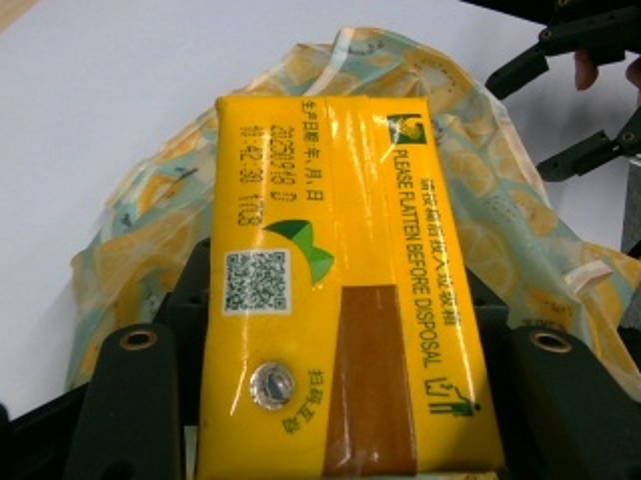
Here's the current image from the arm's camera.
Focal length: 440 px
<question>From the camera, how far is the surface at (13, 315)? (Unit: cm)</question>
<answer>about 23.4 cm</answer>
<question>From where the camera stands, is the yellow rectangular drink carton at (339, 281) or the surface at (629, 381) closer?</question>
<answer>the yellow rectangular drink carton at (339, 281)</answer>
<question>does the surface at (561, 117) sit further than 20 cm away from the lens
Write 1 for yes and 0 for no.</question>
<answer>1</answer>
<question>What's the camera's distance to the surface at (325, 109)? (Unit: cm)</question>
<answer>about 8.9 cm</answer>
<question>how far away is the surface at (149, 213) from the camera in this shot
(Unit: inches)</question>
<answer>about 8.2 in</answer>
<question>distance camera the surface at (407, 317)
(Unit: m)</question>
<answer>about 0.074 m</answer>
